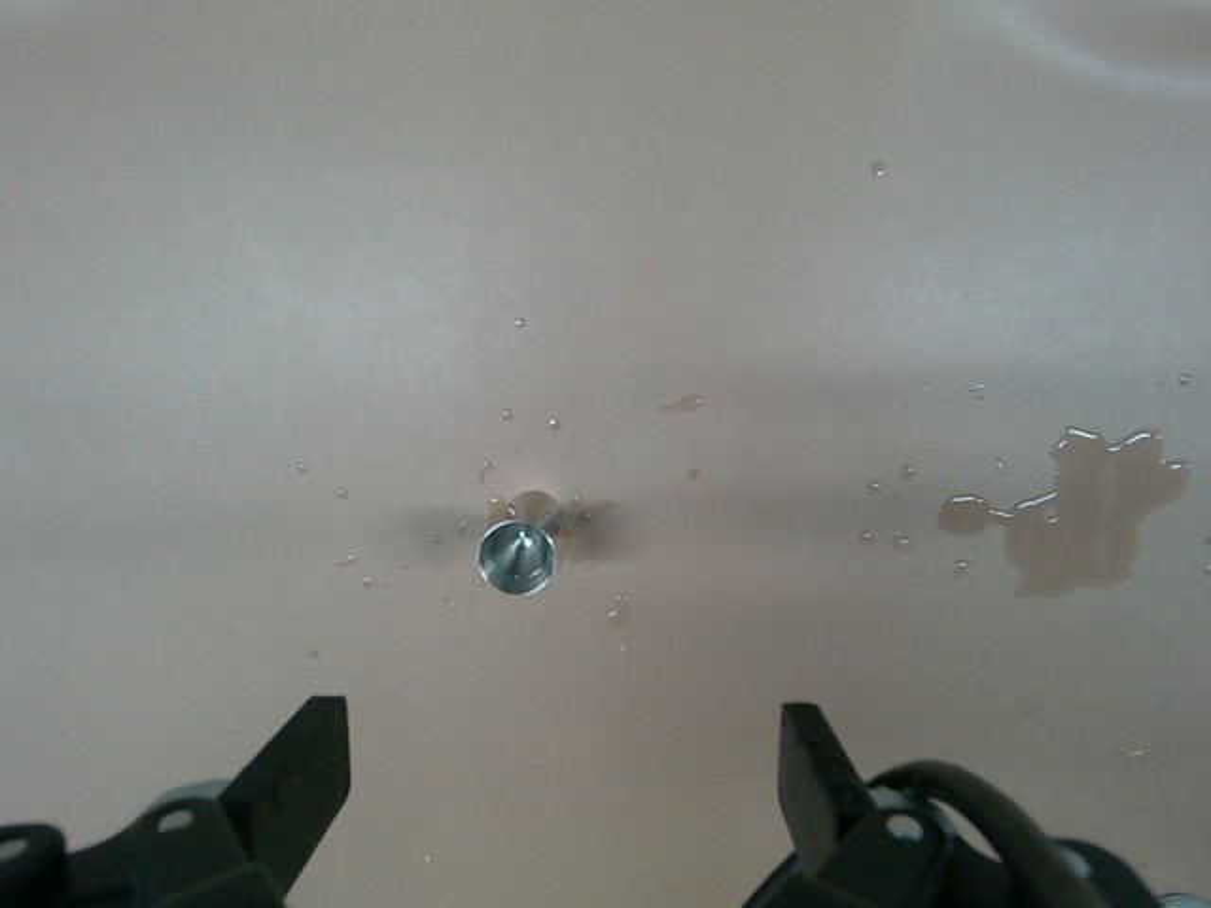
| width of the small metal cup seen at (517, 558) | 5 cm. |
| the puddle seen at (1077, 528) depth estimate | 58 cm. |
